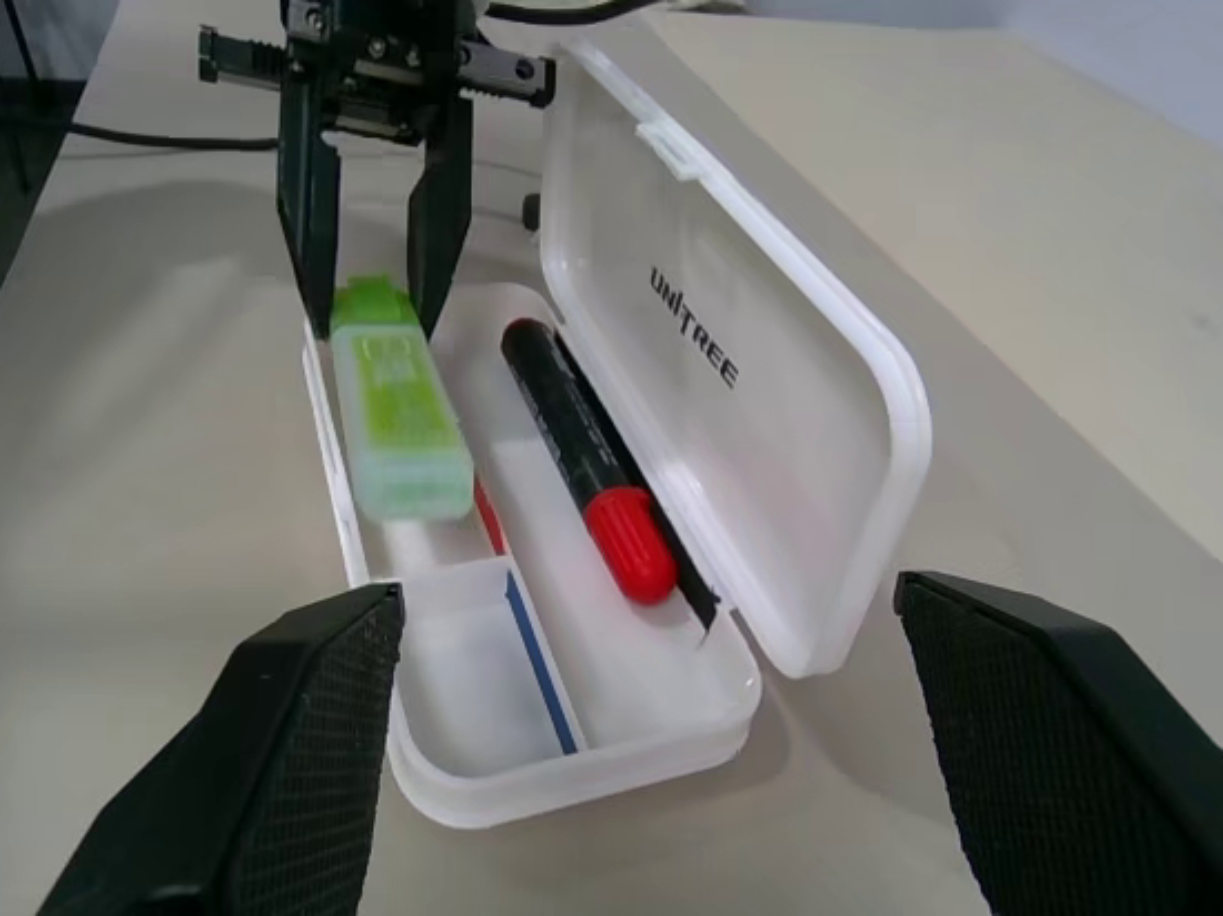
**Give the 3D distance separating the lime-green marker at <410, 463> and the red marker at <612, 508>. Report lengths in centimeters. Format: JSON**
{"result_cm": 5.7}

**Quick check: the lime-green marker at <410, 463> wider than 1 centimetre? Format: JSON**
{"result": true}

**What distance is the lime-green marker at <410, 463> from the camera at, in centimeters? Format: JSON**
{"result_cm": 21.8}

